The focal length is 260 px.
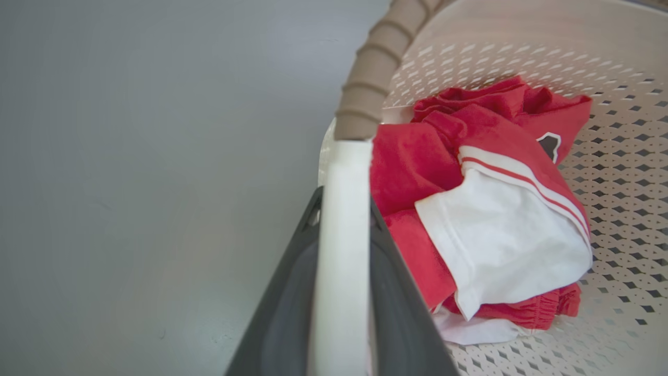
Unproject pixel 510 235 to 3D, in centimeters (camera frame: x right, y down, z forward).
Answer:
(12.1, 3.8, 17.0)

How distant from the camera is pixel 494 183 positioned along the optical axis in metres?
0.164

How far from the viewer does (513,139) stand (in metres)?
0.169

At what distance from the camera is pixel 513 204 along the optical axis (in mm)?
167

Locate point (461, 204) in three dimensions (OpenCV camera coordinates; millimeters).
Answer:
(81, 16, 160)

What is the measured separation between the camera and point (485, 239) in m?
0.169

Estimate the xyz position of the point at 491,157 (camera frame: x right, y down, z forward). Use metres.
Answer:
(0.104, -0.014, 0.164)

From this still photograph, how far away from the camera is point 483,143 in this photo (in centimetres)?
16.4

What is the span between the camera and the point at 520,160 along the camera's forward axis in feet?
0.555

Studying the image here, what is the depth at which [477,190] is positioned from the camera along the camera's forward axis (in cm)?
16.2

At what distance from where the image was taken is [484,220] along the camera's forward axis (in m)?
0.167

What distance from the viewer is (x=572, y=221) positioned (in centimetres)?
17.1

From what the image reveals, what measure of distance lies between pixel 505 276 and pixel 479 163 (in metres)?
0.084

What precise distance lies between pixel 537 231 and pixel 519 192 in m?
0.031

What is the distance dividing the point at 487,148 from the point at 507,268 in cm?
8.7
